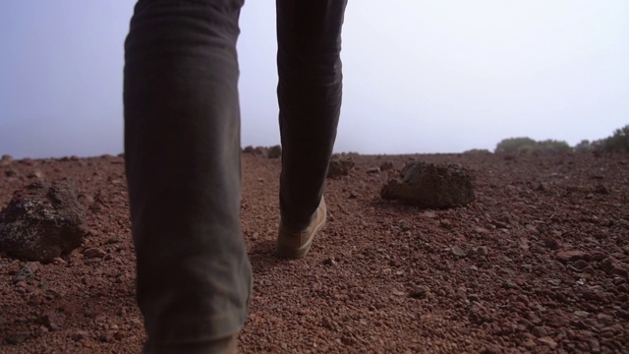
Taking depth into account, what's the distance between the shoe sole at <298, 251> and the shoe at <302, 237>? I need it in m. Return JSON. Answer: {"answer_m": 0.04}
From this photo, how wide is the shoe at <302, 237>? I need it in m. Return JSON. Answer: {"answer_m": 0.10}
